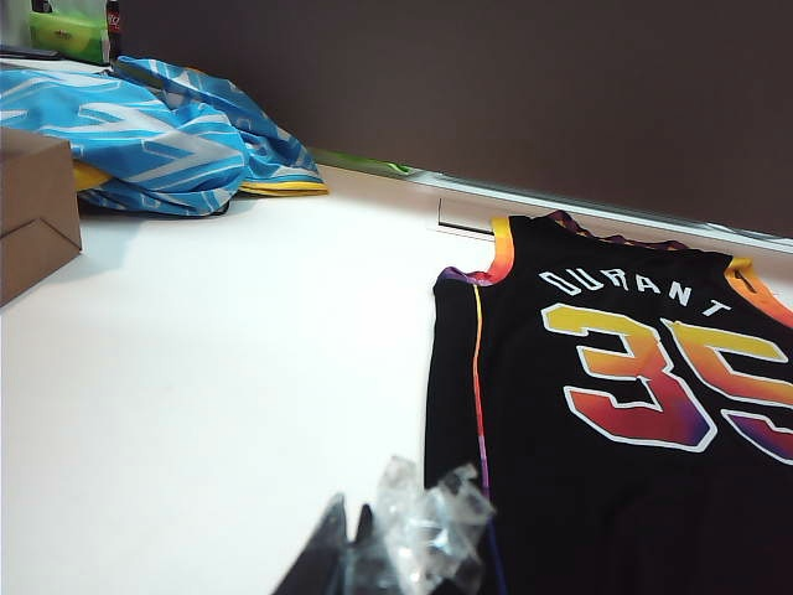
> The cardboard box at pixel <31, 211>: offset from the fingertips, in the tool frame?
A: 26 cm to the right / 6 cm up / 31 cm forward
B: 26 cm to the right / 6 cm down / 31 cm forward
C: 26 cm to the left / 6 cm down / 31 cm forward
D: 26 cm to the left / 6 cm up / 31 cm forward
C
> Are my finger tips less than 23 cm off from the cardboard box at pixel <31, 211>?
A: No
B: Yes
A
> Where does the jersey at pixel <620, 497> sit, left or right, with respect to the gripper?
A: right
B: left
A
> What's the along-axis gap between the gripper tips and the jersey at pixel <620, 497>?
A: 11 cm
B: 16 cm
B
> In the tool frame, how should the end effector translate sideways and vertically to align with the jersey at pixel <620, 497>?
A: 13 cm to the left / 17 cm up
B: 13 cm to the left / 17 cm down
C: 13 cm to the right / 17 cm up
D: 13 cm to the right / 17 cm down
D
